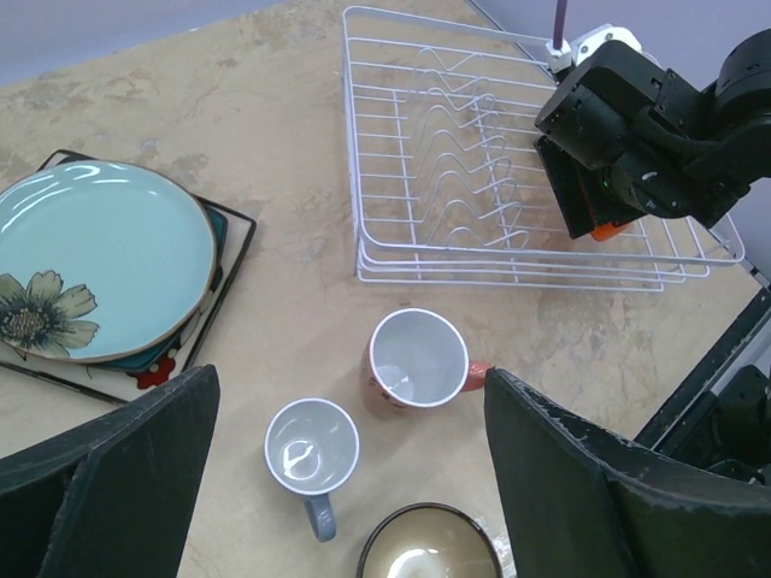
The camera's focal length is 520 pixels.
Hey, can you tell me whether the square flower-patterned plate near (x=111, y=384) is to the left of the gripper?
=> yes
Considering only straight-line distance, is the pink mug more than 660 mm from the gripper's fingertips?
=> no
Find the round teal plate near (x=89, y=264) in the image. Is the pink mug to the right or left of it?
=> right
